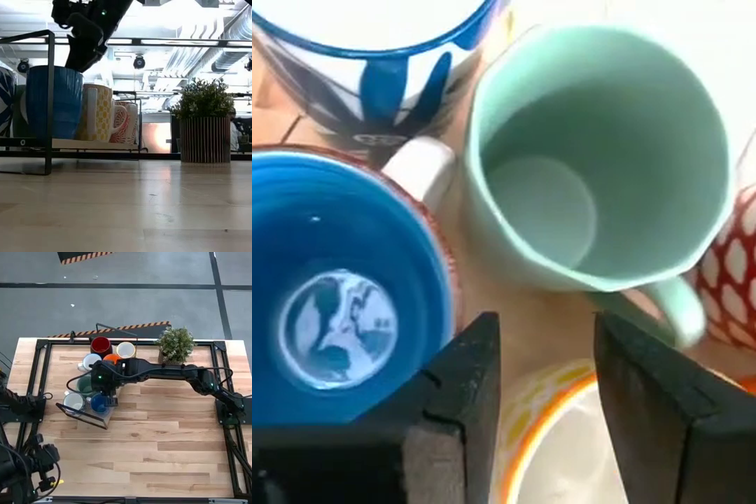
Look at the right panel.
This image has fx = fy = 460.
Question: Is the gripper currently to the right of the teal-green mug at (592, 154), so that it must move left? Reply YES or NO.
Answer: NO.

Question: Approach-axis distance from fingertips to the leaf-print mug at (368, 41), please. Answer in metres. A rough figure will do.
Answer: 0.04 m.

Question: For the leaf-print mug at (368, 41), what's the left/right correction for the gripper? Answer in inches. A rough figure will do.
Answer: 2 in to the left.

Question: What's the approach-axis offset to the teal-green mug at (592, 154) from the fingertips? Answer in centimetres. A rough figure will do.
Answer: 12 cm.

